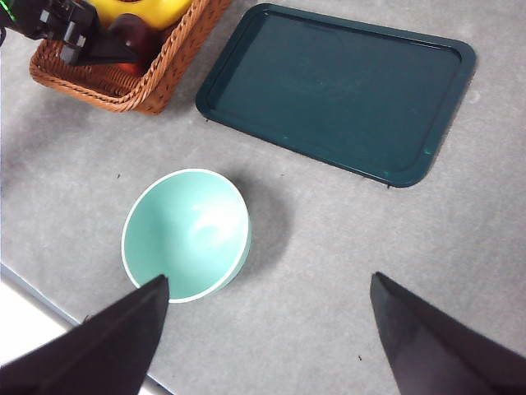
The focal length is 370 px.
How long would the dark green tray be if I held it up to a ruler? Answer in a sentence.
Judging from the image, the dark green tray is about 10.6 in long.
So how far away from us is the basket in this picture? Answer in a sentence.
In this image, the depth of the basket is roughly 15.3 in.
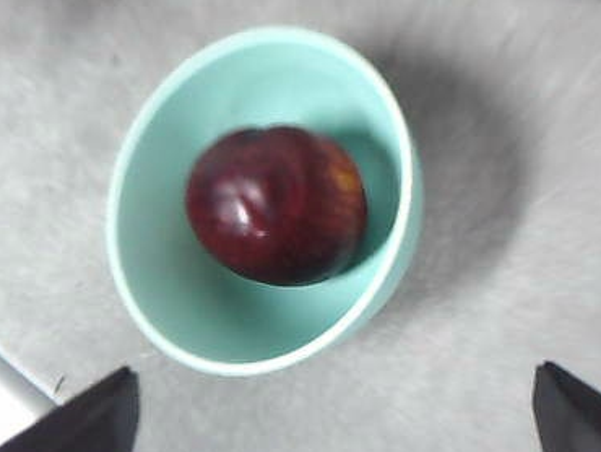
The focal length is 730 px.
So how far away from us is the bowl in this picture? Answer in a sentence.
In this image, the depth of the bowl is roughly 10.9 in.
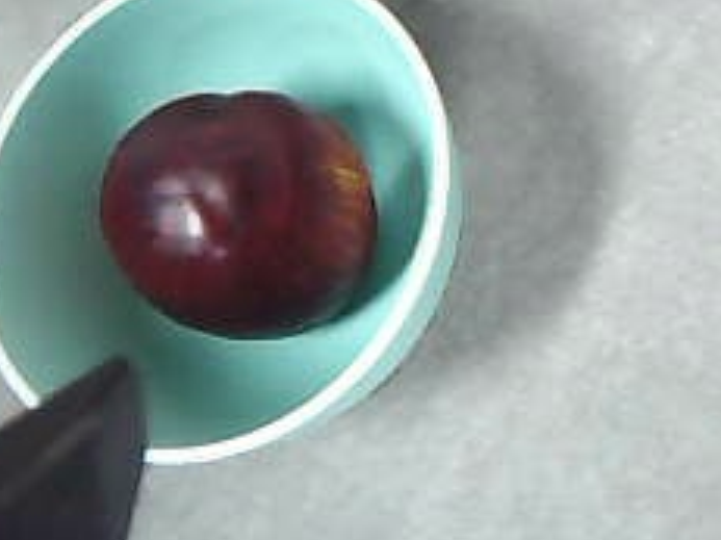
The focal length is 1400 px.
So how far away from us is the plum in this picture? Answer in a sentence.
In this image, the depth of the plum is roughly 12.5 in.
